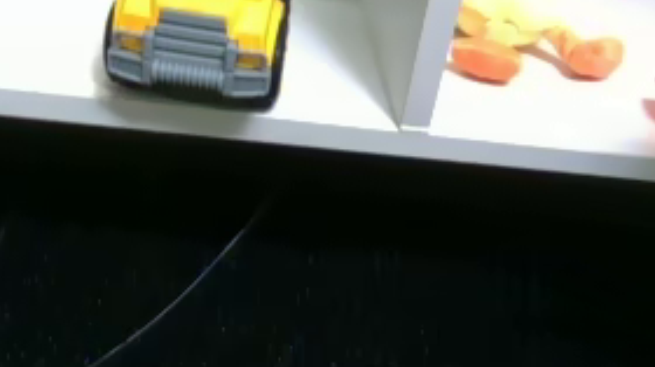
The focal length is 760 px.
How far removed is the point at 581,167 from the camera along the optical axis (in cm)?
31.4

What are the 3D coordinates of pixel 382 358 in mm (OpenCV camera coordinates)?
(24, 75, 318)

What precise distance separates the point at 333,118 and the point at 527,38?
12.6cm

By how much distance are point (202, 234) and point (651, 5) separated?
0.956 ft

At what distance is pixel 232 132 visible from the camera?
0.949ft

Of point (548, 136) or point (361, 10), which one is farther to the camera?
point (361, 10)

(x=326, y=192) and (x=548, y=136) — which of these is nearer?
(x=548, y=136)

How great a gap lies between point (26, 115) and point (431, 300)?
19.0 centimetres

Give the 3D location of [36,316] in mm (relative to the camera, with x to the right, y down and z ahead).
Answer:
(-115, 54, 309)

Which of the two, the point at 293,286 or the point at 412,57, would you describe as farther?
the point at 293,286

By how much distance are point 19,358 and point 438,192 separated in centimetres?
23.6

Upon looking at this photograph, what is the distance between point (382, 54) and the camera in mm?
345

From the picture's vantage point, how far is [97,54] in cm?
31.2

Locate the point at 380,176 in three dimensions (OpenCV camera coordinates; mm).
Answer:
(31, -4, 435)

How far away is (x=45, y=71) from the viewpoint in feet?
0.963

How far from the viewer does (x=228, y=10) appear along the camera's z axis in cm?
26.2

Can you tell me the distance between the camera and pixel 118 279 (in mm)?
335

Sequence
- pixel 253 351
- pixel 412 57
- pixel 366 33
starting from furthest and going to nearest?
pixel 366 33, pixel 253 351, pixel 412 57

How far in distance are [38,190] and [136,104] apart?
0.122 metres

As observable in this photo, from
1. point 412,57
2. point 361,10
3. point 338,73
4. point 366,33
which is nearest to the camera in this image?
point 412,57

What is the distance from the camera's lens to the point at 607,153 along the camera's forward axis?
0.313m

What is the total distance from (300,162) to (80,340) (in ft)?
0.566

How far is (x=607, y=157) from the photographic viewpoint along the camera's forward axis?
1.030 ft
